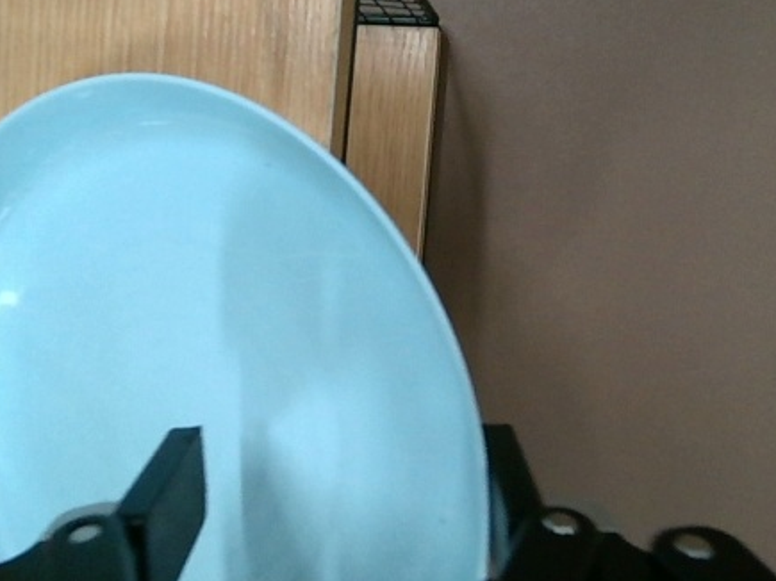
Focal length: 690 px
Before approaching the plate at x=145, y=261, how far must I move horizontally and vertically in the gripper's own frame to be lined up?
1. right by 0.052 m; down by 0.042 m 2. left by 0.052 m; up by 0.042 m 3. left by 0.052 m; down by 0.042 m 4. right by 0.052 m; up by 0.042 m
2

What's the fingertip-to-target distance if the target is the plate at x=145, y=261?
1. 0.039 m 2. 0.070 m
2

